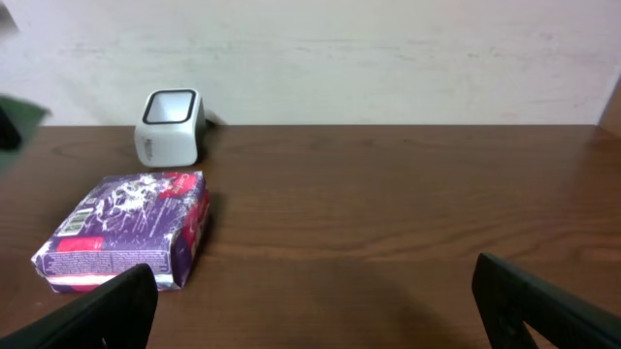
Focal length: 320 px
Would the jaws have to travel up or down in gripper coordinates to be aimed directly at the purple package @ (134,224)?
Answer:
down
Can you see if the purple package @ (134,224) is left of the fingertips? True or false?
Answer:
True
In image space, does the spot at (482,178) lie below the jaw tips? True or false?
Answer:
False
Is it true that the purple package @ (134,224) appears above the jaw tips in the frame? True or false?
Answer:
True
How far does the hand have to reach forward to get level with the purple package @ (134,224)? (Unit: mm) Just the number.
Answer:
163
